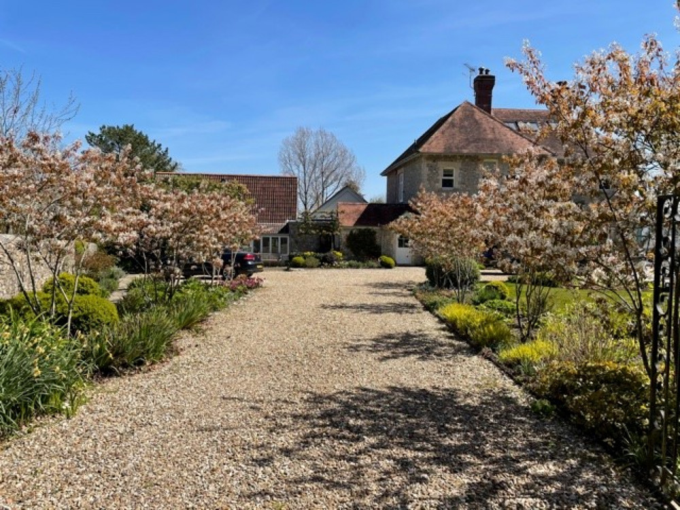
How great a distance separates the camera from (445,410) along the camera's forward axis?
208 inches

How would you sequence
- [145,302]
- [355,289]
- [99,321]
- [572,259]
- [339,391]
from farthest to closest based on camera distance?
[355,289], [145,302], [99,321], [339,391], [572,259]

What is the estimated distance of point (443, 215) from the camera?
41.7 ft

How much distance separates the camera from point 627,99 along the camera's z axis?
4.39 m

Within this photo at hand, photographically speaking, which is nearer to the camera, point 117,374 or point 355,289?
point 117,374

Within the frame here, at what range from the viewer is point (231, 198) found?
17.5 meters

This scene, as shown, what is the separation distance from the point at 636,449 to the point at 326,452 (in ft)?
8.21

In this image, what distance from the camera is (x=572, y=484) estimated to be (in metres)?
3.66

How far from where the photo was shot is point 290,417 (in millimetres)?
5000

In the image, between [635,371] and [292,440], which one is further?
[635,371]

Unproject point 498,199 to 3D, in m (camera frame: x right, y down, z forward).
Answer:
(2.61, -0.91, 8.04)

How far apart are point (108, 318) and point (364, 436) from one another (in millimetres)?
4922

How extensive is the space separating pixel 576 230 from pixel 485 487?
2607 mm

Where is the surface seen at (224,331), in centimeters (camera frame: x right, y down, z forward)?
(-224, 148, 944)

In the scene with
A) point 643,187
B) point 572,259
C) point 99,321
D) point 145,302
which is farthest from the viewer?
point 145,302

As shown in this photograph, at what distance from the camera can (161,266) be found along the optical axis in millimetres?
10492

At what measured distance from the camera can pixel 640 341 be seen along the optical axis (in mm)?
4203

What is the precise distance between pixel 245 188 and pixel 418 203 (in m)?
9.08

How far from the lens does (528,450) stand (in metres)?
4.25

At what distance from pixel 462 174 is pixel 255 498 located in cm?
2640

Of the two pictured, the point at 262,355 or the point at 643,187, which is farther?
the point at 262,355

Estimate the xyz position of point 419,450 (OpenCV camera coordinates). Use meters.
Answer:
(0.70, 1.70, 4.24)

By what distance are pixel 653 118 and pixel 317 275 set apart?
1923cm
